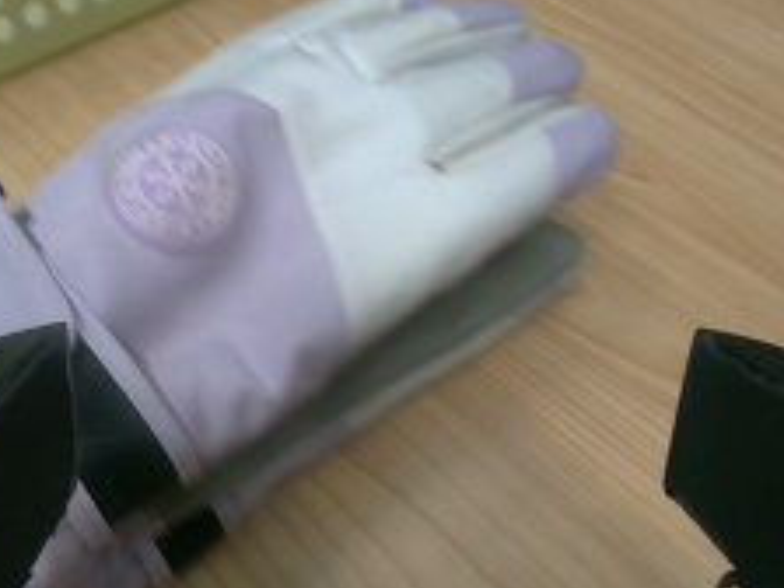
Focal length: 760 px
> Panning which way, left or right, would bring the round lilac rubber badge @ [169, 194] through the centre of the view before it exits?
Left.
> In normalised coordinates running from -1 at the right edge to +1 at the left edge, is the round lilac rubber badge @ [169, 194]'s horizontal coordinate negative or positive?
Positive.
